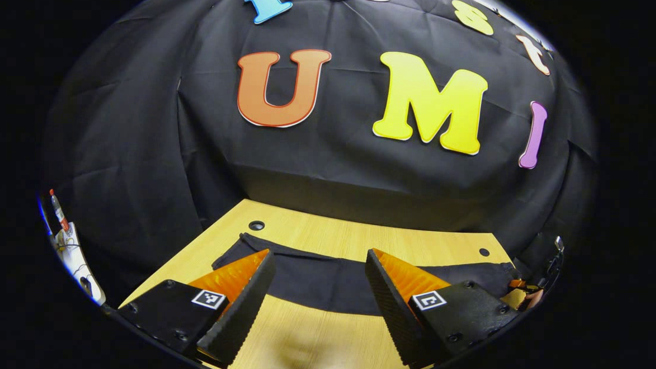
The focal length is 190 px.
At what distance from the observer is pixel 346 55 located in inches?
16.52

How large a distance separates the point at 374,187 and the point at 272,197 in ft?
1.19

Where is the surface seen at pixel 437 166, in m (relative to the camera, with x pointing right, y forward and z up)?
(0.313, 0.472, 0.056)

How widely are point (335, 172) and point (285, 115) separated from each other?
24.5 centimetres

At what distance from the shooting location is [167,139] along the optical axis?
51.7 centimetres

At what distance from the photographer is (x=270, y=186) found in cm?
62.7

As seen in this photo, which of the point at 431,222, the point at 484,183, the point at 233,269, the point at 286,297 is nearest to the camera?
the point at 233,269

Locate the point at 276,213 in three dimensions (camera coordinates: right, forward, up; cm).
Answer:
(-18.7, 65.7, -11.8)

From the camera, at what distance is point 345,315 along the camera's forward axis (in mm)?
305

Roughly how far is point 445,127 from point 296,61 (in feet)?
1.61

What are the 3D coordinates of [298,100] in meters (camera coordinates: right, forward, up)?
(-0.086, 0.497, 0.278)

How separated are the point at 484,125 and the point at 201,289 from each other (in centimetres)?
66.4

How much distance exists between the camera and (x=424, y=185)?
0.50m

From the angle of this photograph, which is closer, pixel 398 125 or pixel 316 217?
pixel 398 125

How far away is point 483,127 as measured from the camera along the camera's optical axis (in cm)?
38.8

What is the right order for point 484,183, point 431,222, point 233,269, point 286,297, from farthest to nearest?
point 431,222, point 484,183, point 286,297, point 233,269

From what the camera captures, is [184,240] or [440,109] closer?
[440,109]

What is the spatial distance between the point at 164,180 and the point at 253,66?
1.962ft

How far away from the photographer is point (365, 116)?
1.542 ft

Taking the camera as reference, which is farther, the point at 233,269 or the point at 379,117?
the point at 379,117

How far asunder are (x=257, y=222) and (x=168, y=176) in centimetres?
44.0

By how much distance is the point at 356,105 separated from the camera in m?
0.46

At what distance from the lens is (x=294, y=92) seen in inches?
19.32
